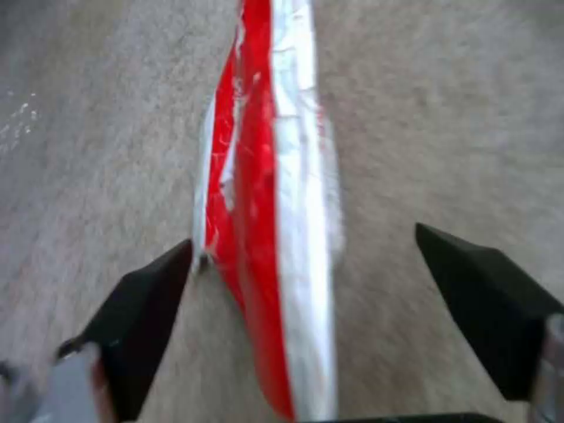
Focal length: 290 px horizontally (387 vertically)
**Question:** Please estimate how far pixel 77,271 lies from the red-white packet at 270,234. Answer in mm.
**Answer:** Roughly 144 mm in a straight line.

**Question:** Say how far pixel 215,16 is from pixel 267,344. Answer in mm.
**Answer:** ~173 mm

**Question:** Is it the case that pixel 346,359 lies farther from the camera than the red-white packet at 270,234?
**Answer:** Yes

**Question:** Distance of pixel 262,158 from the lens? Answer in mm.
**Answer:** 93 mm, roughly.

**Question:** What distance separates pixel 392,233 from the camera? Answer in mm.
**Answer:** Pixel 392,233 sits about 141 mm away.

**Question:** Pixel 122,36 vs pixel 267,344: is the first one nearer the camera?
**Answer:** No

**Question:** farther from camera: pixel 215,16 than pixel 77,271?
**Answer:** Yes

